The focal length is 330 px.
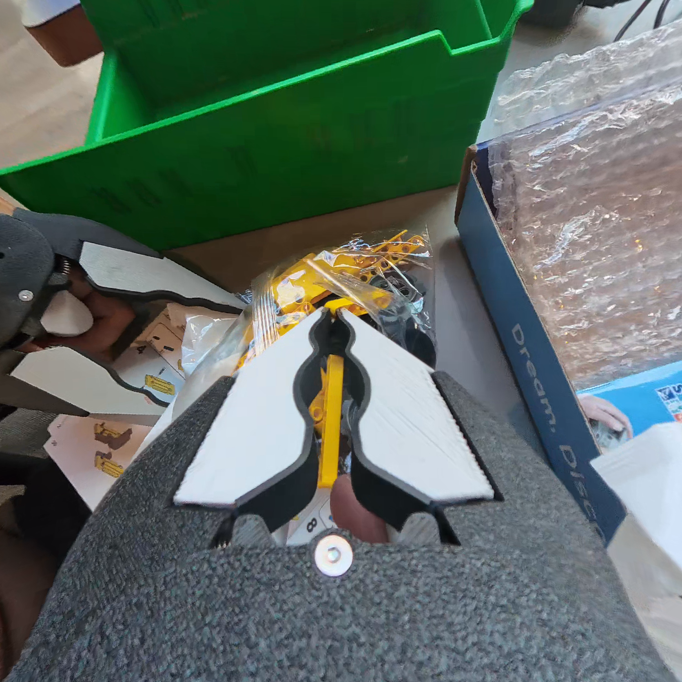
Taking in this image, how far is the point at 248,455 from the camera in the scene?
0.234 feet

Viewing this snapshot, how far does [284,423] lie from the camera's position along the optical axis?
80 mm

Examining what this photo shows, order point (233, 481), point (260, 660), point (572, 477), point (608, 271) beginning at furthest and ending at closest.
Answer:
point (608, 271) → point (572, 477) → point (233, 481) → point (260, 660)

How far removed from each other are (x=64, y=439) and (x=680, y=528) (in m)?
0.32

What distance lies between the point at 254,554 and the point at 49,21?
1.449ft

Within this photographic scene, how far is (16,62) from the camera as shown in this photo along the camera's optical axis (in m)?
2.00

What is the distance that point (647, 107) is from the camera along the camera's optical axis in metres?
0.14

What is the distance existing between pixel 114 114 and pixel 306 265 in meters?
0.24

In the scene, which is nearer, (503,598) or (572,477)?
(503,598)

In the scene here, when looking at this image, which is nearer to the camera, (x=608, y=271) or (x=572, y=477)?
(x=572, y=477)

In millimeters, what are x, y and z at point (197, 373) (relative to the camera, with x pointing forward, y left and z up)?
(179, 79, -18)

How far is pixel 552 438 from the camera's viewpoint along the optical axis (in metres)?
0.15

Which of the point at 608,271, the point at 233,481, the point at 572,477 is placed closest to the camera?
the point at 233,481

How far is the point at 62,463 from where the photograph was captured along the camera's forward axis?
22.7 cm

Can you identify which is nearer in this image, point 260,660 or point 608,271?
point 260,660

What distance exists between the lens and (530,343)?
0.15m

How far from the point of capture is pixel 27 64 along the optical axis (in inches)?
76.90

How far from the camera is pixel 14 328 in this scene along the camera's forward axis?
16.4 centimetres

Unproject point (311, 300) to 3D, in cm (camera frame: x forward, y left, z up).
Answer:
(17.2, 1.6, 2.1)

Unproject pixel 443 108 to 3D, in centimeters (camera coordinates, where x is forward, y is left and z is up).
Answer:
(17.2, -5.2, 12.0)

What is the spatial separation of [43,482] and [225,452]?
1.449 ft

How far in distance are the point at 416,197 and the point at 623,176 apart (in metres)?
0.11

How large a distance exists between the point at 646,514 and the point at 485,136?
247mm
